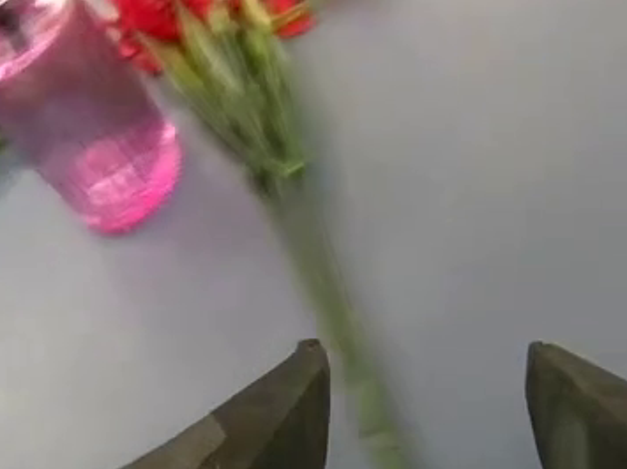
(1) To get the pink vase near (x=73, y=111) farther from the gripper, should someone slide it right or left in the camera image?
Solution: left
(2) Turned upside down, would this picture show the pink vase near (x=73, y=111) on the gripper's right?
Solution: yes
